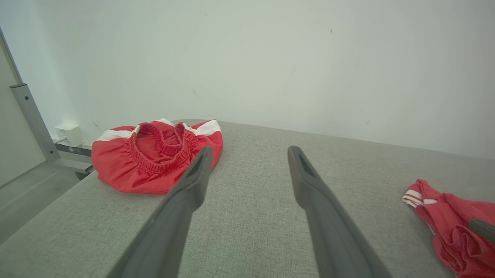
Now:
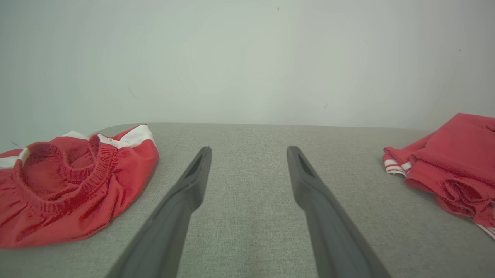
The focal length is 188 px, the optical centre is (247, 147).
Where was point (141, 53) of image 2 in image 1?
[208, 62]
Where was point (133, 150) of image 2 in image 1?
[208, 137]
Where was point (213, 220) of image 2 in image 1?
[266, 197]
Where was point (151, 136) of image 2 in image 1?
[219, 129]
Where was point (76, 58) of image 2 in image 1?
[156, 61]
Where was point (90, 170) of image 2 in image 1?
[179, 147]
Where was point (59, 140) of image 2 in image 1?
[156, 123]
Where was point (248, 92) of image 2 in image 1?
[294, 102]
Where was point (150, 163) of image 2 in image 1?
[219, 149]
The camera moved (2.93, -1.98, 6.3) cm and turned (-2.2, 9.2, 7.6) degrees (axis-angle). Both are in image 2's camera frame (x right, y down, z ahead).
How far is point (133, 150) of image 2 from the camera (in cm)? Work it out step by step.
Same point in image 1: (208, 137)
Lens distortion: small
Without the rotation = (208, 137) rotated by (2.2, -9.2, -7.6) degrees = (174, 137)
Parallax in x = 174 − 133 = 41 px
Pixels from centre = 174 − 247 = -73 px
Depth = (focal length × move right − pixels from centre × move ahead) ÷ parallax = (188 × 2.93 − (-73) × 6.3) ÷ 41 = (550.84 − (-459.9)) ÷ 41 = 1010.74 ÷ 41 = 24.7 cm
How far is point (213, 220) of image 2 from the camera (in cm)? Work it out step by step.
Same point in image 1: (266, 197)
Lens distortion: small
Without the rotation = (266, 197) rotated by (2.2, -9.2, -7.6) degrees = (242, 188)
Parallax in y = 188 − 220 = -32 px
Pixels from centre = 188 − 147 = 41 px
Depth = (focal length × move down − pixels from centre × move ahead) ÷ parallax = (188 × (-1.98) − 41 × 6.3) ÷ (-32) = (-372.24 − 258.3) ÷ (-32) = -630.54 ÷ (-32) = 19.7 cm
